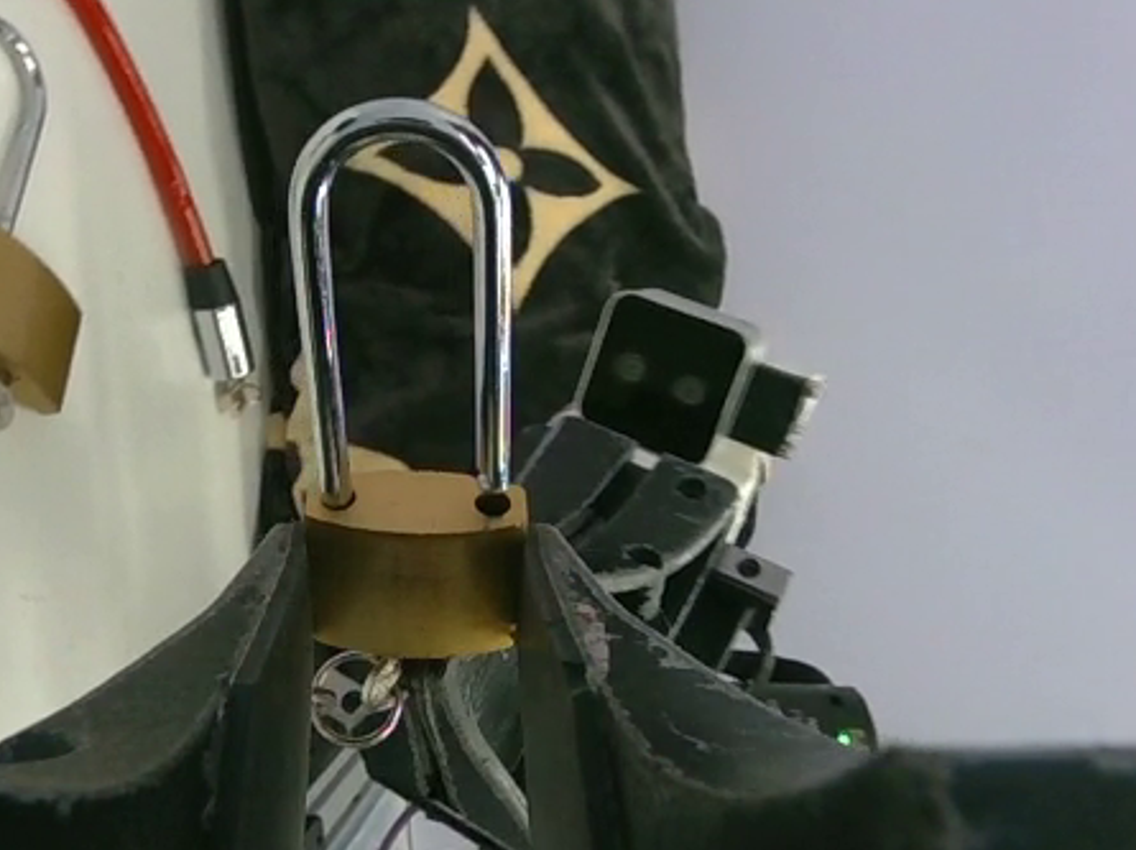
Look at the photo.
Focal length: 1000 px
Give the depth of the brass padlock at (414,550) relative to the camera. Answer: Roughly 0.130m.
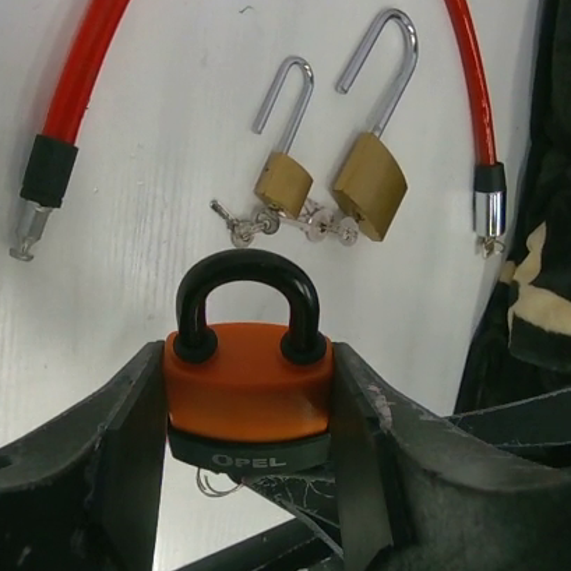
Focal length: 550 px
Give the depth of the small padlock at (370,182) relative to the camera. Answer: Roughly 0.336m.
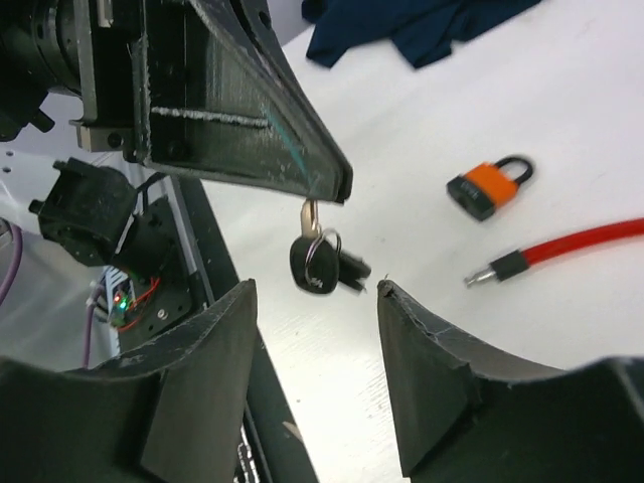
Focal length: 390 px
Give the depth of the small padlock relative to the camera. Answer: Roughly 0.334m.
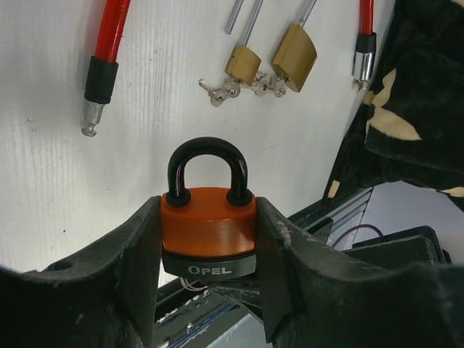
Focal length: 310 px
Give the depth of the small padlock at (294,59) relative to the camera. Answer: Roughly 0.307m.
